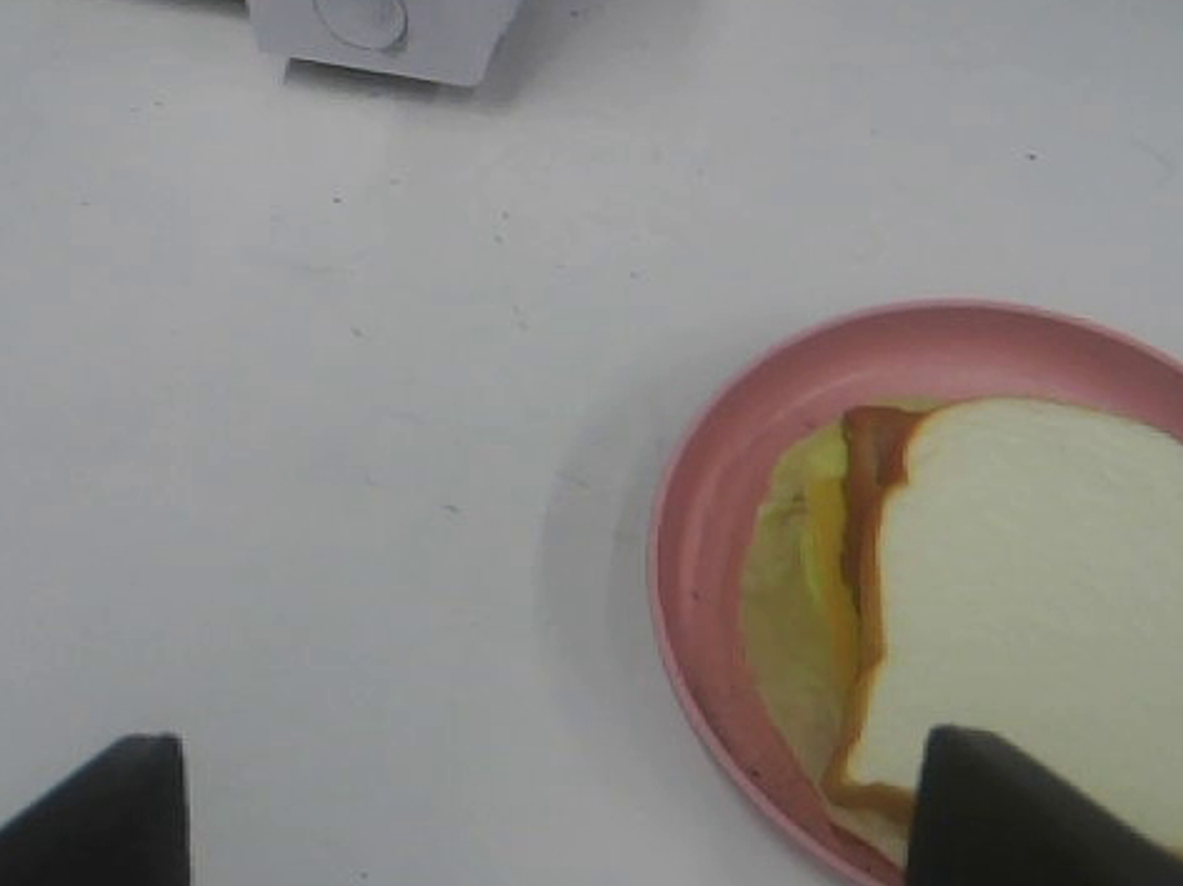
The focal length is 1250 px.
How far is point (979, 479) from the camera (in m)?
0.361
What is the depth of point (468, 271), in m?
0.465
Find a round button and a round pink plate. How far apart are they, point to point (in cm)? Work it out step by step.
Round button: pixel (358, 6), depth ≈ 46.8 cm
Round pink plate: pixel (914, 351), depth ≈ 42.6 cm
Gap in the image plane ≈ 23.6 cm
Depth gap = 46.8 - 42.6 = 4.2 cm
Straight-line distance = sqrt(gap in the image plane^2 + depth gap^2) = sqrt(23.6^2 + 4.2^2) = 24.0 cm
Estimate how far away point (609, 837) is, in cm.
35.7
